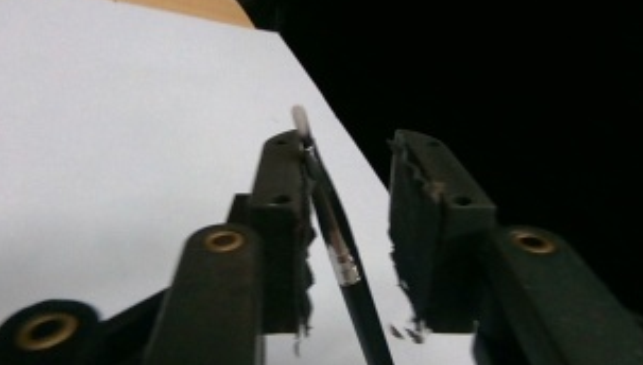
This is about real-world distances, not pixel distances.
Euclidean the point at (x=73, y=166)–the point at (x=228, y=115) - 14.0 cm
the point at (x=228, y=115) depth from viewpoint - 36.7 cm
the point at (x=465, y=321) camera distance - 8.9 cm
